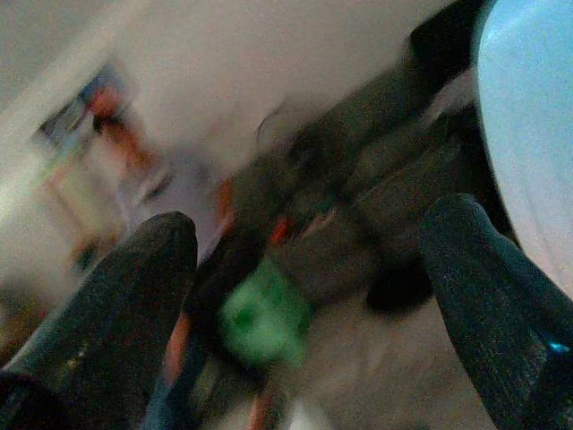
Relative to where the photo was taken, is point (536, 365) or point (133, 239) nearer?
point (536, 365)

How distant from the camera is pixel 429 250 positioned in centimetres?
9.5

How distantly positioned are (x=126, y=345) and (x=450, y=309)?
0.07 meters

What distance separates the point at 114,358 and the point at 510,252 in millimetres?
77

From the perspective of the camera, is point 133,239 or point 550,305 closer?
point 550,305

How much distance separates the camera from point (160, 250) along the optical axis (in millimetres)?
79

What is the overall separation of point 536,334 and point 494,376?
0.047 feet

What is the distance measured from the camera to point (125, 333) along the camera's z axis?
0.07 meters

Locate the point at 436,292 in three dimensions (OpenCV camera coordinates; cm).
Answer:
(3.9, 2.1, 9.3)

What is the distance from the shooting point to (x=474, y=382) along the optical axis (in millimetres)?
73

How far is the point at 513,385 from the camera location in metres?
0.06

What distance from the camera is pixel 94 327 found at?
60 millimetres

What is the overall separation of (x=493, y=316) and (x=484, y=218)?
0.089ft

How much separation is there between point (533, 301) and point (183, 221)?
8.0 cm

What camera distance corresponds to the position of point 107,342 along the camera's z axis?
6.0 centimetres

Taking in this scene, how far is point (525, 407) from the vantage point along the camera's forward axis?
0.202ft

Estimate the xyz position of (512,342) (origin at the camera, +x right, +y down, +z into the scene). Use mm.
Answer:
(40, 23, 63)

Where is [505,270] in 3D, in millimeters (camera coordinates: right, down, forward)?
(41, 11, 67)

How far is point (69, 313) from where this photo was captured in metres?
0.06
